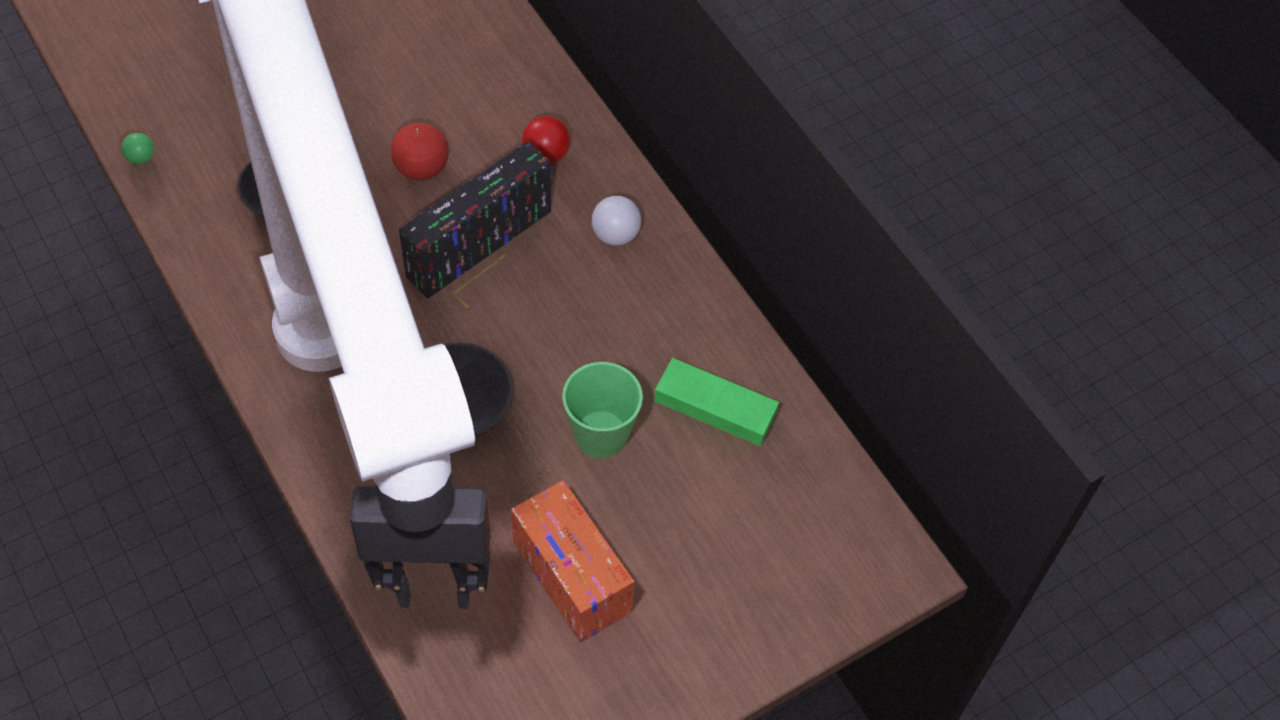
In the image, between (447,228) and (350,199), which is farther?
(447,228)

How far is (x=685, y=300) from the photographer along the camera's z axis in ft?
6.216

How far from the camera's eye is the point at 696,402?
1.797 meters

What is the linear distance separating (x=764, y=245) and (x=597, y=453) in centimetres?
42.9

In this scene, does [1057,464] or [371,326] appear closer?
[371,326]

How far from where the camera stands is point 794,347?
6.971ft

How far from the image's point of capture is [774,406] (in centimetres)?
179.8

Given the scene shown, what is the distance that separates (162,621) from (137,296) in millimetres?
604

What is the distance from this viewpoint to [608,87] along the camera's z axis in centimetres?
230.1

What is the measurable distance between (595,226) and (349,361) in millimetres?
767

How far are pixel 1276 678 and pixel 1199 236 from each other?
832mm

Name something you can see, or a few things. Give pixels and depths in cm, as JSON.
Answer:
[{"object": "cup", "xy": [602, 407], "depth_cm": 180.6}, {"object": "ball", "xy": [548, 137], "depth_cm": 194.2}]

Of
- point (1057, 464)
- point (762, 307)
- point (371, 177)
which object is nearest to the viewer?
point (1057, 464)

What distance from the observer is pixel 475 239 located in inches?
73.53

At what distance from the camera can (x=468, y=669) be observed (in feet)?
5.440

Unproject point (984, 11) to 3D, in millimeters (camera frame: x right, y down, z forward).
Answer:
(673, -681, 3257)

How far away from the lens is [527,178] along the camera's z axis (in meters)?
1.858

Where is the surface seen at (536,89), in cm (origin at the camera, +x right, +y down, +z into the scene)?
(-12.7, -33.2, 204.7)
